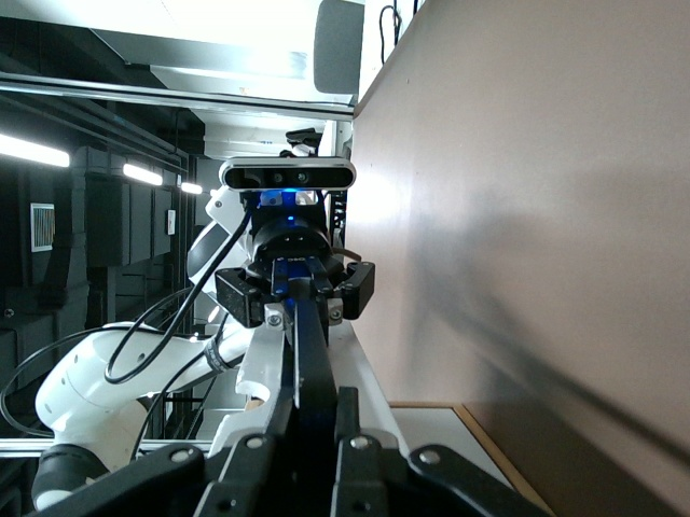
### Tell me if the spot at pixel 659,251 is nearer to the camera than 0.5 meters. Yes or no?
yes

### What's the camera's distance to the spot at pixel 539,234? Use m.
0.297 meters

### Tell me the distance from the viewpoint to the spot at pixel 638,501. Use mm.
201 millimeters

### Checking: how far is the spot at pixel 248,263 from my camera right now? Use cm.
35.4 centimeters

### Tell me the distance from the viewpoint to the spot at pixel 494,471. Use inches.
11.8 inches

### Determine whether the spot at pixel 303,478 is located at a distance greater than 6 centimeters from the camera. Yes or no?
yes

